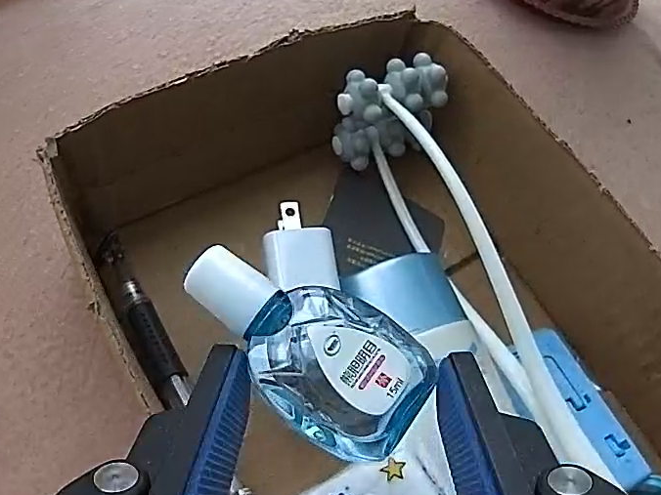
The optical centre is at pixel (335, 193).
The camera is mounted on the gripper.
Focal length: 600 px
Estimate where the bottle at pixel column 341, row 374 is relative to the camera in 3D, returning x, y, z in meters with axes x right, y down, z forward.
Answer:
(0.000, 0.033, 0.113)
